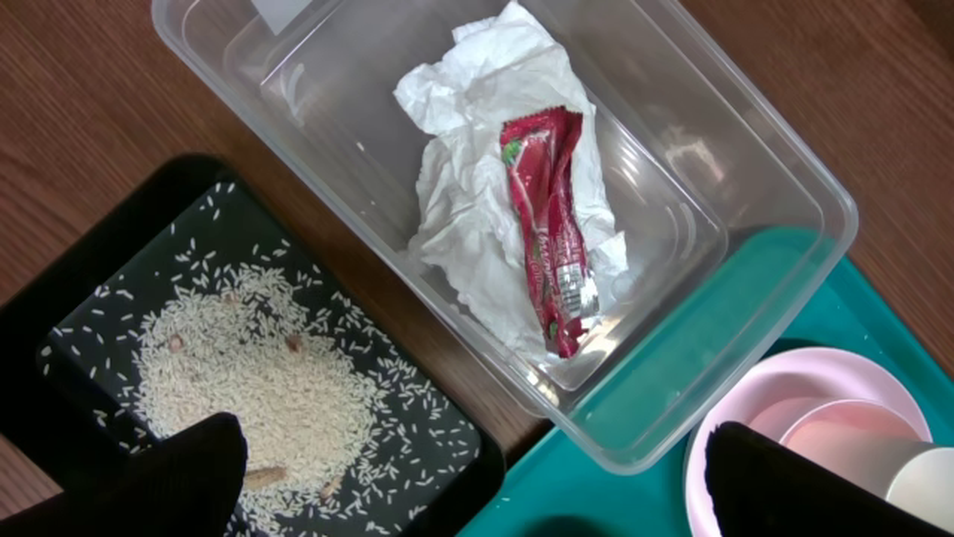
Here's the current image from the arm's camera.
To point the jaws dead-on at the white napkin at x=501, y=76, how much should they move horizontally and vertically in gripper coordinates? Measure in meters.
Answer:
0.014 m to the right, then 0.049 m up
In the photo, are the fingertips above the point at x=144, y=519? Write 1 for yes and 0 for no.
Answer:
1
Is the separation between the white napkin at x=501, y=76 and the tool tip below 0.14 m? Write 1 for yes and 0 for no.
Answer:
0
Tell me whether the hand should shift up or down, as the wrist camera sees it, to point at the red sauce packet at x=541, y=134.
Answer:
up
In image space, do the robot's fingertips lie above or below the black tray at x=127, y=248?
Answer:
below
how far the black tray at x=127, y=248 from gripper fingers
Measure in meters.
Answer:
0.304 m
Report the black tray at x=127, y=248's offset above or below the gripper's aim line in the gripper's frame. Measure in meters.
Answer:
0.048 m down
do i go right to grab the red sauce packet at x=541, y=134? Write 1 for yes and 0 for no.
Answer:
1
